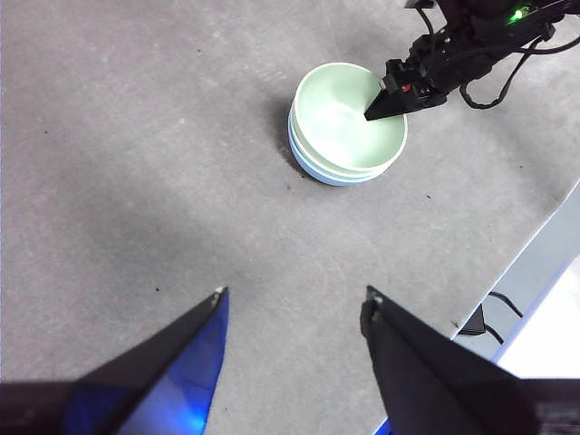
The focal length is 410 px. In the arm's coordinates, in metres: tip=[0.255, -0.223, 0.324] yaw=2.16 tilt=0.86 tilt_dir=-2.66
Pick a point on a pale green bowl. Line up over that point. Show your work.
Pale green bowl: pixel (335, 94)
Where the gripper would land: (259, 395)
Gap right in the image ≈ 0.081 m
Gap up in the image ≈ 0.345 m
Image right, in the arm's axes = (cos(yaw), sin(yaw)) = (cos(2.16), sin(2.16)) = (-0.556, 0.831)
Image up, in the arm's axes = (-sin(yaw), cos(yaw)) = (-0.831, -0.556)
Move = gap right × image right + gap up × image up = 0.081 × (-0.556, 0.831) + 0.345 × (-0.831, -0.556) = (-0.332, -0.125) m
Goal = tip + move = (0.255, -0.223) + (-0.332, -0.125) = (-0.077, -0.348) m
Distance to move = √((-0.332)² + (-0.125)²) = 0.355 m
Lined up already (within 0.02 m)? 0.355 ≥ 0.02, so no
